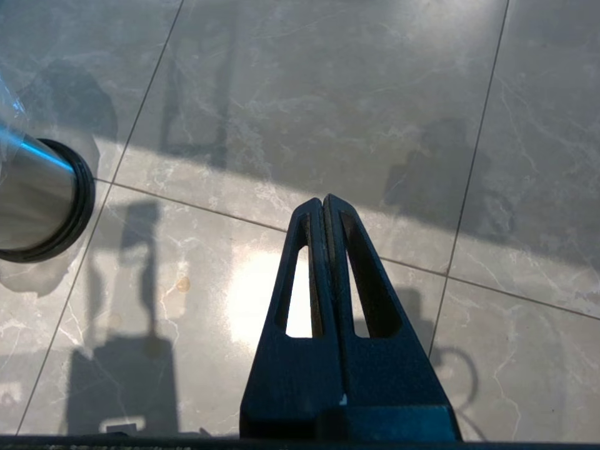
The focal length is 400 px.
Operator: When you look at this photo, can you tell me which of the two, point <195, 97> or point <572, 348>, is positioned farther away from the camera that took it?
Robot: point <195, 97>
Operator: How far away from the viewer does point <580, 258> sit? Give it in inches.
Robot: 25.1
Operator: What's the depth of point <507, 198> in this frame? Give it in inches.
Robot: 26.1
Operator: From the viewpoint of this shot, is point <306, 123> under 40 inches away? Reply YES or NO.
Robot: YES
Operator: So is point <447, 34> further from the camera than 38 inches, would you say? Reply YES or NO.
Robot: NO
